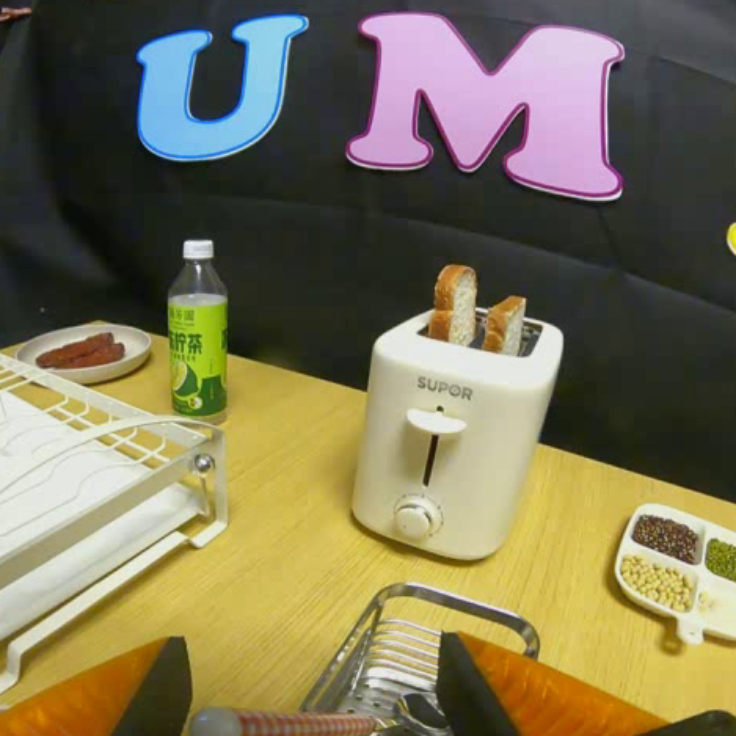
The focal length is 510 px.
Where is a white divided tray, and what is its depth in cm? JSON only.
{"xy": [728, 612], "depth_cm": 28.0}
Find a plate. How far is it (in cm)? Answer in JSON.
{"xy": [129, 335], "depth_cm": 72.7}
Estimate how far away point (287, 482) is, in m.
0.45
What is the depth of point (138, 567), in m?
0.32
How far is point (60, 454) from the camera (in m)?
0.43
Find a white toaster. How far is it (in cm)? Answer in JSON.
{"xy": [457, 400], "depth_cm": 30.9}
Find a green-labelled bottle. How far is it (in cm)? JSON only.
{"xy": [200, 335], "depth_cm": 47.5}
